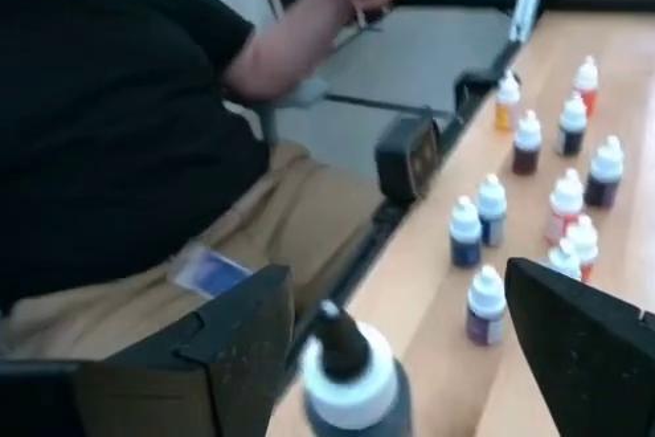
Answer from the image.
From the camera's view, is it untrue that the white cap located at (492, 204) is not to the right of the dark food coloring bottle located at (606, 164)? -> no
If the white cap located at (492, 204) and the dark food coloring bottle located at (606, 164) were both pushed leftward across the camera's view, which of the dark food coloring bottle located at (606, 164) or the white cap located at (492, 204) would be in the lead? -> the white cap
